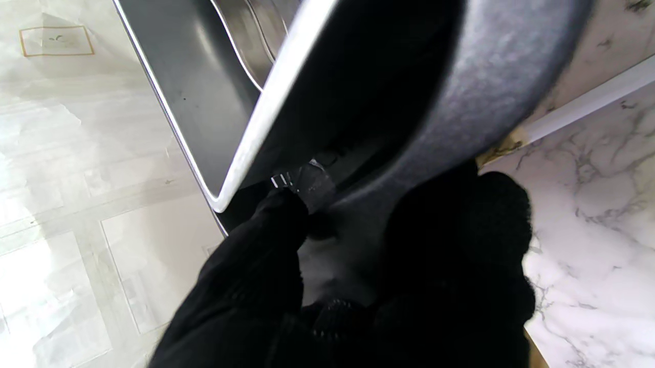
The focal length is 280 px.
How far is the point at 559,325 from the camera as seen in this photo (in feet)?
1.10

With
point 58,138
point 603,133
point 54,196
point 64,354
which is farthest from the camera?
point 58,138

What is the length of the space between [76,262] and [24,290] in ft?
0.26

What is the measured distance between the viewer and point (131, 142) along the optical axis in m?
0.58

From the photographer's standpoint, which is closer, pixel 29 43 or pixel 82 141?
pixel 82 141

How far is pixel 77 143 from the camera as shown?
547mm

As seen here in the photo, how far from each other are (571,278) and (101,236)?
694mm

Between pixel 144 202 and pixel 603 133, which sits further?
pixel 144 202

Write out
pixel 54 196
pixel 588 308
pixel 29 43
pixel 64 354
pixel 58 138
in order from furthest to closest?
pixel 29 43 → pixel 58 138 → pixel 54 196 → pixel 64 354 → pixel 588 308

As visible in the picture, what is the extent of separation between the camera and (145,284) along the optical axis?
0.49 meters

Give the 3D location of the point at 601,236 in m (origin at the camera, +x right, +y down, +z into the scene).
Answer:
(0.258, 0.038, 0.254)

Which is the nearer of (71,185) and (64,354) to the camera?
(64,354)

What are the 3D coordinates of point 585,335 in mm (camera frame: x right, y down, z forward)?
(295, 156, 306)

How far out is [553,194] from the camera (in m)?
0.28

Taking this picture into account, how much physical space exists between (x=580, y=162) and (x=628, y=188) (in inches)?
1.49

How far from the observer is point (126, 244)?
1.656ft

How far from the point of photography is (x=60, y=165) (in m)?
0.52

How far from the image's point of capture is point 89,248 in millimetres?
485

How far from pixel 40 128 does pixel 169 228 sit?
0.32 m

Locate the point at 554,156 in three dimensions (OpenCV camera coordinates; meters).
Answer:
(0.222, -0.037, 0.264)

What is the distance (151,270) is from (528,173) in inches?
23.13

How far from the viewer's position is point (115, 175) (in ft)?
1.78

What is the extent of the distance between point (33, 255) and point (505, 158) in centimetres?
71.9
